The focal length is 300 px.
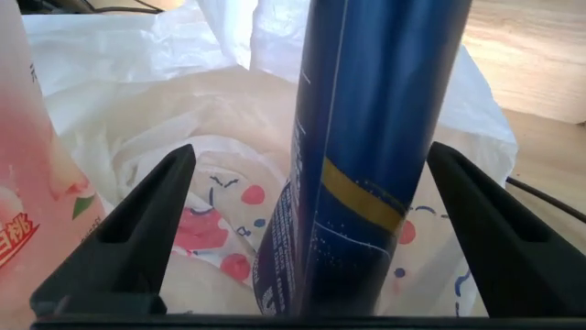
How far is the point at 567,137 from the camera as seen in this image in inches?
11.49

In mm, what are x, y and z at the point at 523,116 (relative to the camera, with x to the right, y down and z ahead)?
(252, -53, 323)

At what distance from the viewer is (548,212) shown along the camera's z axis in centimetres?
21.0

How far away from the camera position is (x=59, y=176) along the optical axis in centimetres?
11.7

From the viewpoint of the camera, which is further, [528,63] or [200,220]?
[528,63]

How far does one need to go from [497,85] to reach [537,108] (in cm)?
4.9

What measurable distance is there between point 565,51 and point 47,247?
1.439 ft

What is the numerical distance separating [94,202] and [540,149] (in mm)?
345

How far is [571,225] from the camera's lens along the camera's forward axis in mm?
199

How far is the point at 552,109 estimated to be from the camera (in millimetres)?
329

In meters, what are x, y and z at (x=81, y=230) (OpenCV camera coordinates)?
(-0.089, 0.028, 0.125)

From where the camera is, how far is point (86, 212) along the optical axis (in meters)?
0.131

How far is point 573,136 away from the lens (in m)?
0.294

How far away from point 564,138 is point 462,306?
25.1cm

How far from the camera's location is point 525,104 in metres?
0.338

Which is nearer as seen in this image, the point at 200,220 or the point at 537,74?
the point at 200,220

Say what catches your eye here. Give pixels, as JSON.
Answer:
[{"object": "pouch", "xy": [367, 165]}, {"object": "bottle", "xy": [37, 183]}, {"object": "bag", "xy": [183, 101]}]
